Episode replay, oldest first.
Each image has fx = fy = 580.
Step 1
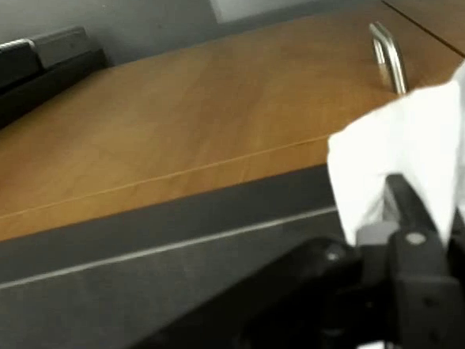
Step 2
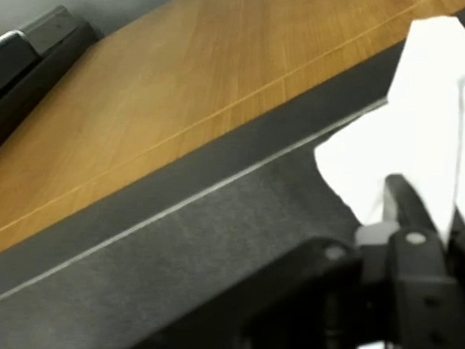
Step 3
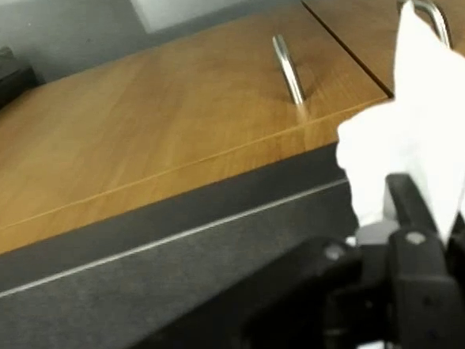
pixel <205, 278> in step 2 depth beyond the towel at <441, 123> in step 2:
1.5 inches.
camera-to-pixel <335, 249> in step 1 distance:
4.7 inches.
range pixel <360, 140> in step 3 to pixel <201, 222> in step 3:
2.7 inches.
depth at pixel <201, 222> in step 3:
8.4 inches.
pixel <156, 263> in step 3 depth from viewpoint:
8.5 inches.
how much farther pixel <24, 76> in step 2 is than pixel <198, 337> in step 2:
25.6 inches.
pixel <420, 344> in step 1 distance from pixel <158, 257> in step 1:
4.4 inches.
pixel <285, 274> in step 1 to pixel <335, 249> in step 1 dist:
0.5 inches.
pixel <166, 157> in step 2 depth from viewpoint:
12.7 inches.
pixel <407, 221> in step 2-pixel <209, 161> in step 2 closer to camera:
Pixel <407, 221> in step 2.
